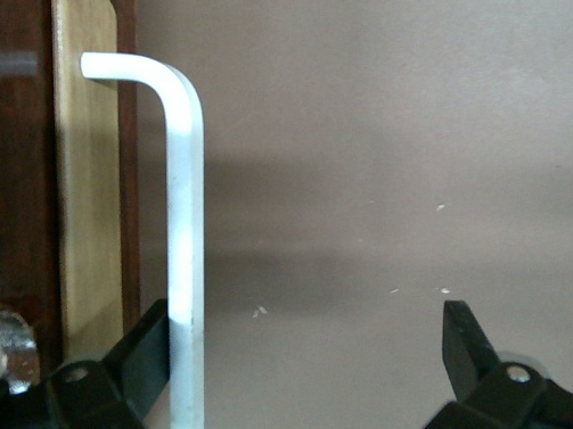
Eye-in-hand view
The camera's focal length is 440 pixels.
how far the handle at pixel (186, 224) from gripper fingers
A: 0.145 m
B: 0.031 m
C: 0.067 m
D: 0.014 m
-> C: 0.067 m
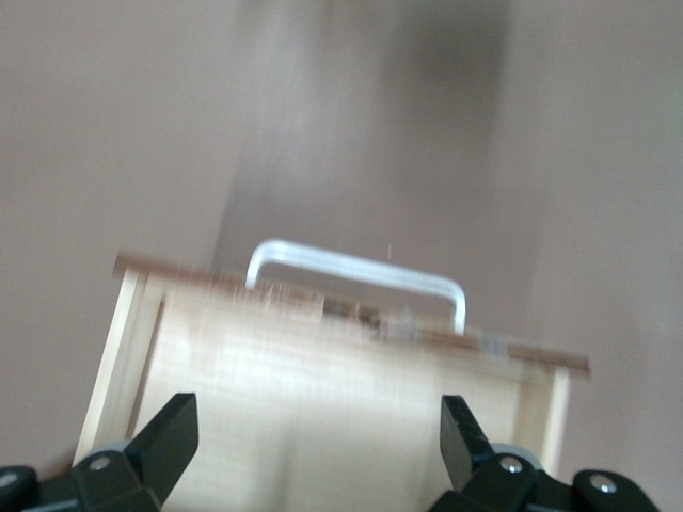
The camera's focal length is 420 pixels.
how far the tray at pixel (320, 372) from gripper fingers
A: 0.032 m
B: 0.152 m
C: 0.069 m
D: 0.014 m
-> B: 0.152 m
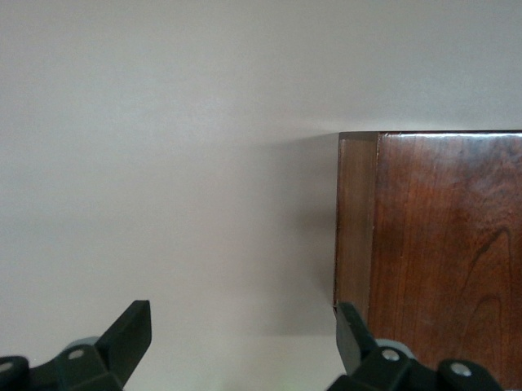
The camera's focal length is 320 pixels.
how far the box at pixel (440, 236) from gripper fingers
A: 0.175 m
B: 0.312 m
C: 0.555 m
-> B: 0.312 m
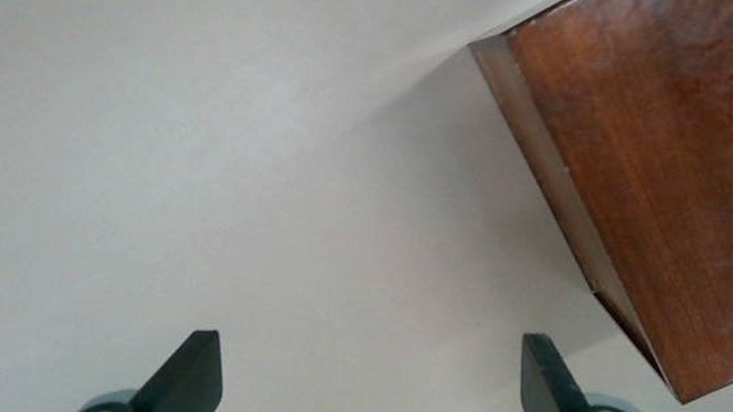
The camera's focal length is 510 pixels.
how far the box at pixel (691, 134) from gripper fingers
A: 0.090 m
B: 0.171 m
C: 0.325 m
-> C: 0.325 m
